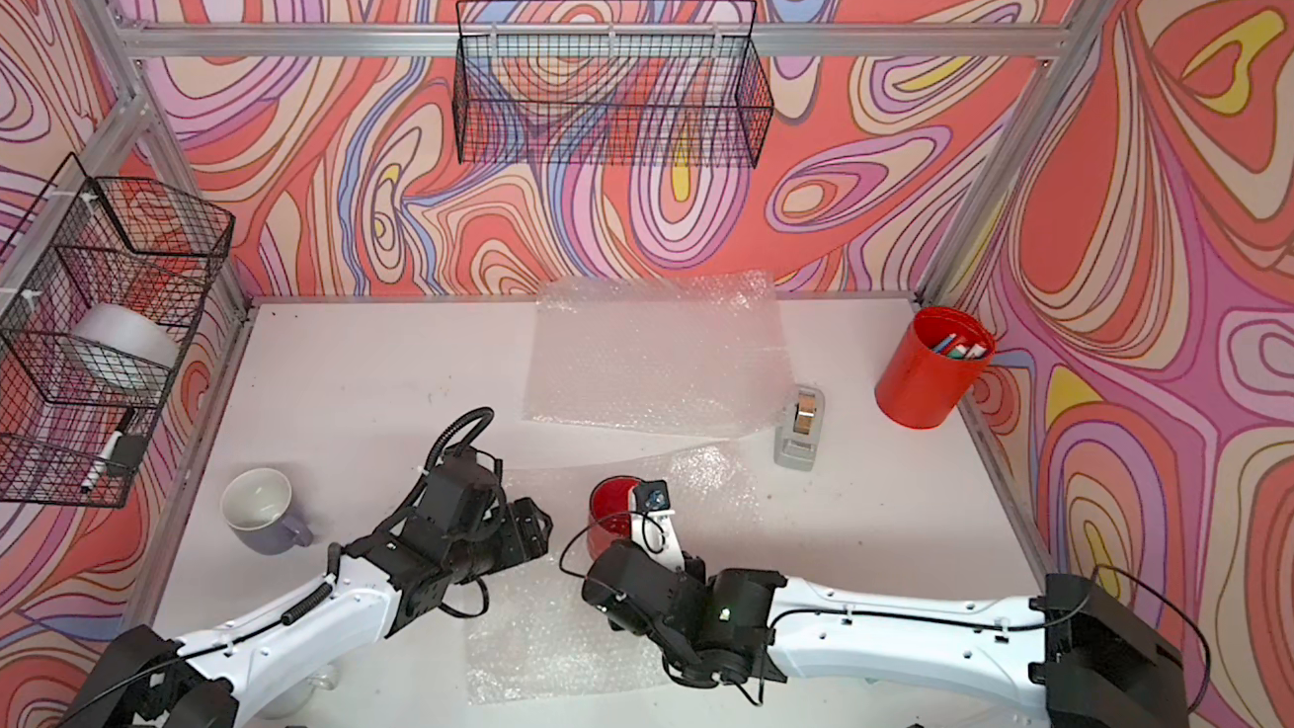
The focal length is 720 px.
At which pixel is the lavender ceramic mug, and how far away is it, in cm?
(257, 505), 97.9 cm
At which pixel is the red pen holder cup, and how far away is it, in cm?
(928, 379), 98.8 cm
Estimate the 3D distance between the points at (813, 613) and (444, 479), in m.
0.330
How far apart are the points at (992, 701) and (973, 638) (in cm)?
4.0
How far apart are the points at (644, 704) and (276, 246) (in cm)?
88.3
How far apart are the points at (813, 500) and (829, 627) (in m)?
0.493
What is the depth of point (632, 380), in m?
1.111
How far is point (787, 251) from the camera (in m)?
1.205
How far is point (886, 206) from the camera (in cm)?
114.1
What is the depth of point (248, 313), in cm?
123.5
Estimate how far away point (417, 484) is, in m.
0.689
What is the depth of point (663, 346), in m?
1.154
